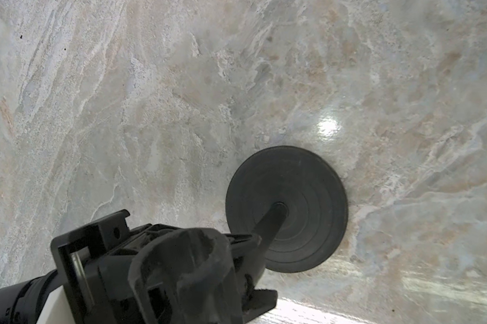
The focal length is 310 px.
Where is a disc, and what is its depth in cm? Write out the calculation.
Position in the image: (284, 174)
Edge pixels: (243, 162), (333, 251)
Size in pixels = √((333 - 243)² + (251 - 162)²) = 127 px
Actual size ≈ 11.7 cm
Depth = focal length · actual size / size in pixels = 310 · 11.7 / 127 = 28.6 cm
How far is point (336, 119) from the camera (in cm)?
28.9
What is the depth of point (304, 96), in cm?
30.0
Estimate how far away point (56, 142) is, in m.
0.439
